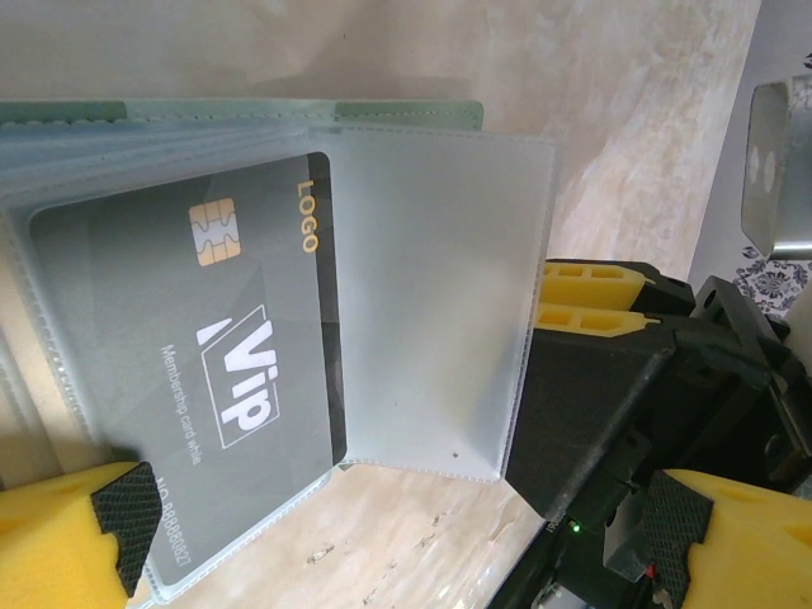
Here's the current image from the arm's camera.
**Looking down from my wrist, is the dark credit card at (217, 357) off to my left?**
Yes

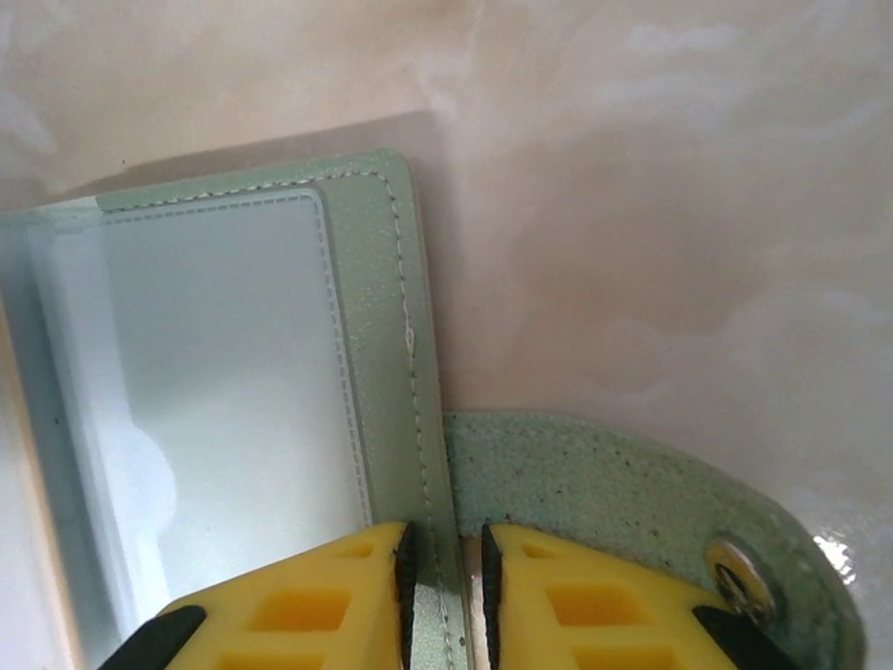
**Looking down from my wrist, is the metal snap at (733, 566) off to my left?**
No

